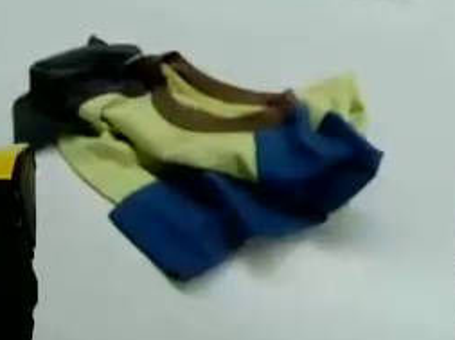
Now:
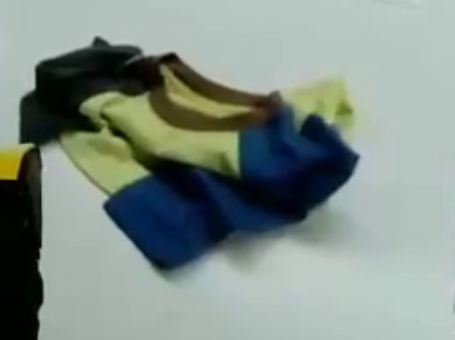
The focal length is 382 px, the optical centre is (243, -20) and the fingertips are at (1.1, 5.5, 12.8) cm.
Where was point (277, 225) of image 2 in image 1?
[297, 229]
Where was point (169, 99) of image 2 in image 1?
[174, 100]
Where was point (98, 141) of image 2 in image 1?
[98, 146]
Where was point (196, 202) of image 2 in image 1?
[212, 209]
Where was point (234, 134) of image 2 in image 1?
[248, 134]
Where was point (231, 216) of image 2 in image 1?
[248, 222]
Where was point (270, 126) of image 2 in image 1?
[286, 126]
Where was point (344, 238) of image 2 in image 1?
[363, 239]
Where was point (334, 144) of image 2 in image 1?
[356, 142]
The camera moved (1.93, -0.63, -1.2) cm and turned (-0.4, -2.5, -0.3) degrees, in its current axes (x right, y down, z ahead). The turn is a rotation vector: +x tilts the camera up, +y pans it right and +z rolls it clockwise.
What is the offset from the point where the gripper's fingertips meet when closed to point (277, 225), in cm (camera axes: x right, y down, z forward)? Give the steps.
Match in image 1: (297, 229)
Lens distortion: noticeable, but triangulation still works here
Without the rotation = (297, 229) rotated by (0.4, 2.5, 0.3) degrees = (313, 227)
Parallax in x = 313 - 277 = 36 px
Pixels from centre = 313 - 243 = 70 px
Depth = (focal length * move right - pixels from centre * move ahead) / parallax = (382 * 1.93 - 70 * (-1.2)) / 36 = (737.26 - (-84)) / 36 = 821.26 / 36 = 22.8 cm
Right of the camera ≈ 2.4 cm
Down from the camera ≈ 17.3 cm
From the fingertips = (right, down, depth) - fingertips = (2.4, 17.3, 22.8) - (1.1, 5.5, 12.8) = (1.3, 11.8, 10.0) cm
Would the fingertips close on that exact spot? no
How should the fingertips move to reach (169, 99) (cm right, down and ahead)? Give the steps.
Match in image 1: (174, 100)
Lens distortion: small
Without the rotation = (174, 100) rotated by (0.4, 2.5, 0.3) degrees = (191, 96)
Parallax in x = 191 - 169 = 22 px
Pixels from centre = 191 - 243 = -52 px
Depth = (focal length * move right - pixels from centre * move ahead) / parallax = (382 * 1.93 - (-52) * (-1.2)) / 22 = (737.26 - 62.4) / 22 = 674.86 / 22 = 30.7 cm
Right of the camera ≈ -6.2 cm
Down from the camera ≈ 10.1 cm
From the fingertips = (right, down, depth) - fingertips = (-6.2, 10.1, 30.7) - (1.1, 5.5, 12.8) = (-7.3, 4.6, 17.9) cm
Would the fingertips close on that exact spot? no
